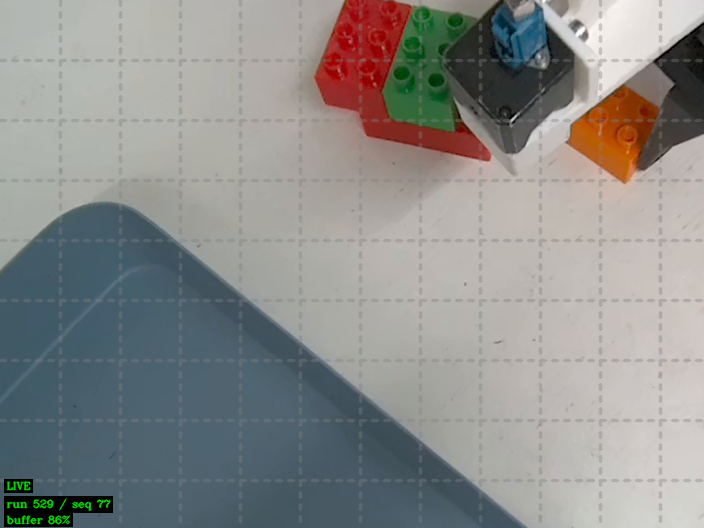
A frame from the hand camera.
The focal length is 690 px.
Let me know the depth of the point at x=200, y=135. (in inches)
Looks like 14.9 inches.
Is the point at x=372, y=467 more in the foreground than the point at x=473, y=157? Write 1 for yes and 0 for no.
1
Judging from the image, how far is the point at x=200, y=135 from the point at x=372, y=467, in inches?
They're about 7.2 inches apart.
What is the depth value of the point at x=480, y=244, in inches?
That's 12.5 inches.
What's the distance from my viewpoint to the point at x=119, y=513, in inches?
It's roughly 12.2 inches from the lens.
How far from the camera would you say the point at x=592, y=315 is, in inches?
About 11.5 inches from the camera.
